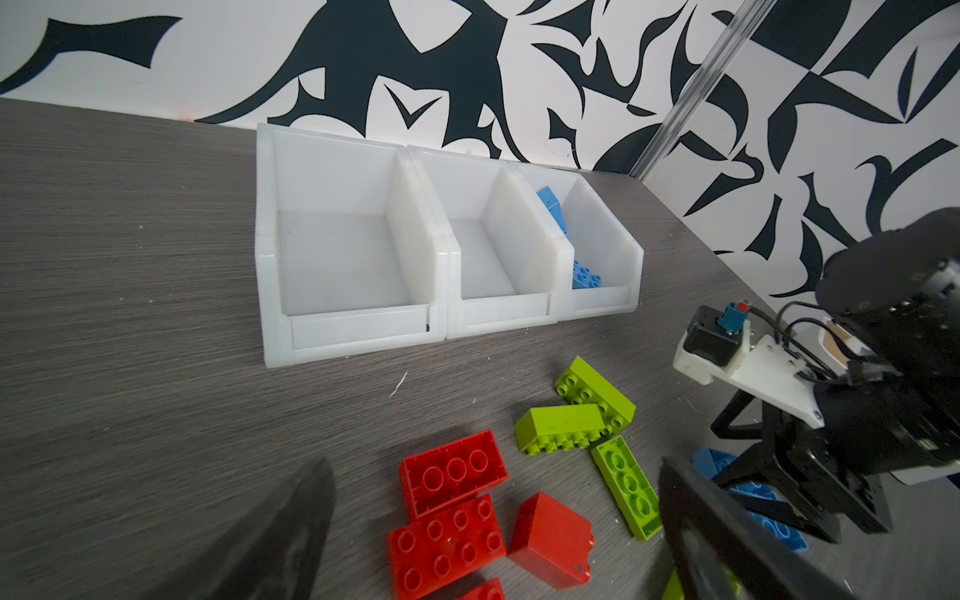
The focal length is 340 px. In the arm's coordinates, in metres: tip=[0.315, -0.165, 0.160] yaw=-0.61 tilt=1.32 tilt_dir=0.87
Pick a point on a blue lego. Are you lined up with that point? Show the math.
Blue lego: pixel (711, 461)
Going straight down, the gripper lands at: (404, 573)
Gap right in the image ≈ 0.254 m
Gap up in the image ≈ 0.085 m
Image right, in the arm's axes = (cos(yaw), sin(yaw)) = (cos(-0.61), sin(-0.61)) = (0.820, -0.573)
Image up, in the arm's axes = (-sin(yaw), cos(yaw)) = (0.573, 0.820)
Move = gap right × image right + gap up × image up = 0.254 × (0.820, -0.573) + 0.085 × (0.573, 0.820) = (0.257, -0.076) m
Target = tip + move = (0.315, -0.165) + (0.257, -0.076) = (0.572, -0.241) m
Distance to move = √(0.257² + (-0.076)²) = 0.268 m
Lined up (within 0.02 m)? 0.268 ≥ 0.02, so no
